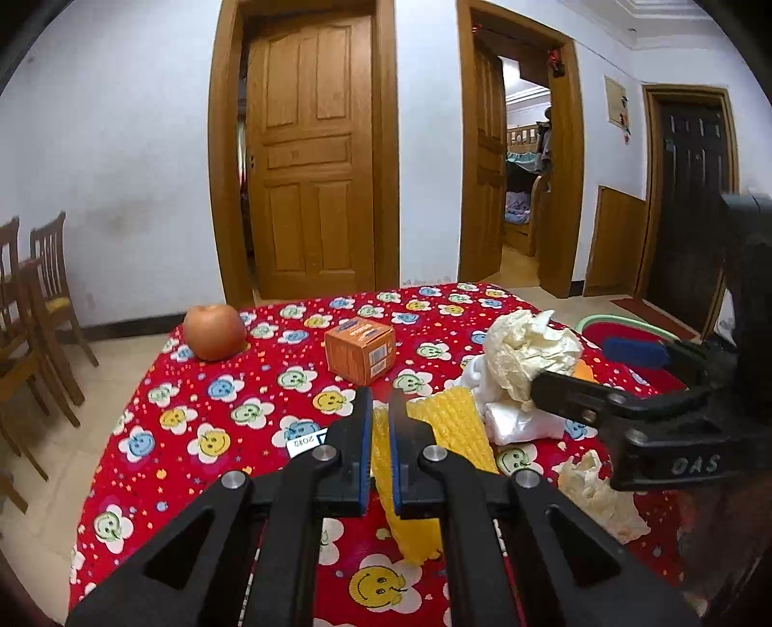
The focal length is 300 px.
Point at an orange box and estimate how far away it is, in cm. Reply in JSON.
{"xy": [360, 349], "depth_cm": 24.5}
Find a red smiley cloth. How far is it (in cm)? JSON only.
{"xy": [197, 421], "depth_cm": 20.9}
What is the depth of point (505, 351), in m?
0.173
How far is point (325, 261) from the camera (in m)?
1.793
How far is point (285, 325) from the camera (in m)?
0.379
